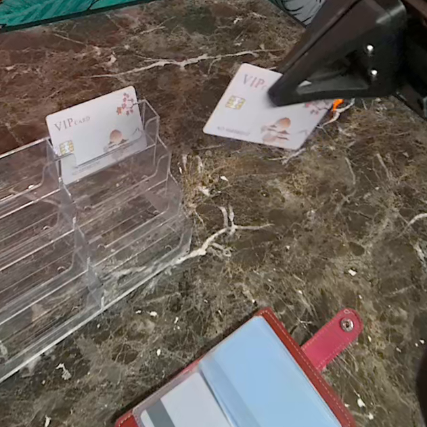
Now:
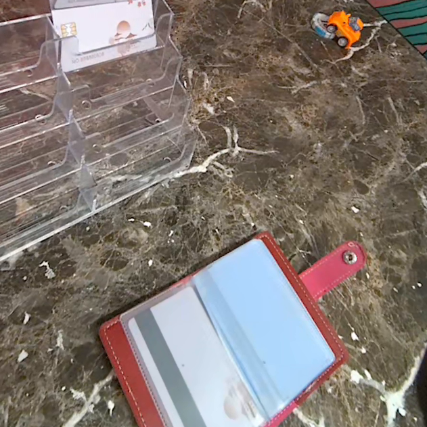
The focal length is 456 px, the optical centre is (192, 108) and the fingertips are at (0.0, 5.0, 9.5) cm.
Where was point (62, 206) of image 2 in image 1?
[74, 306]
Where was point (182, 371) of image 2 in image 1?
out of view
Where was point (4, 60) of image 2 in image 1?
[12, 182]
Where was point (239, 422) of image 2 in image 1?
out of view
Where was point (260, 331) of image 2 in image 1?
[266, 409]
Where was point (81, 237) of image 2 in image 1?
[93, 335]
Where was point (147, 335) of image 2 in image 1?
[159, 425]
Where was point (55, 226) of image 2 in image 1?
[69, 327]
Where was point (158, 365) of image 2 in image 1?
out of view
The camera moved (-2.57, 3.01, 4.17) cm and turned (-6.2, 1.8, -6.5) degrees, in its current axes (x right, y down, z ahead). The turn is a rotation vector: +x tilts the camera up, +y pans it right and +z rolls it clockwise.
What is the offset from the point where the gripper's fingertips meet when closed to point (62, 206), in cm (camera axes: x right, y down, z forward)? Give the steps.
In image 1: (74, 306)
Lens distortion: small, but non-square pixels can throw off triangulation
Depth ≈ 33.9 cm
Right of the camera ≈ -9.6 cm
Down from the camera ≈ 6.8 cm
Offset = (right, down, depth) - fingertips = (-9.6, 6.8, 33.9) - (0.0, 5.0, 9.5) = (-9.6, 1.8, 24.4) cm
Is that point where the fingertips would close? no
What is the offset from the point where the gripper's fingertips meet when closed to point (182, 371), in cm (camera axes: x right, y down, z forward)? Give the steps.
In image 1: out of view, so can't triangulate
Depth ≈ 29.0 cm
Right of the camera ≈ -0.6 cm
Down from the camera ≈ 15.7 cm
Offset = (right, down, depth) - fingertips = (-0.6, 15.7, 29.0) - (0.0, 5.0, 9.5) = (-0.6, 10.7, 19.5) cm
Is that point where the fingertips would close? no
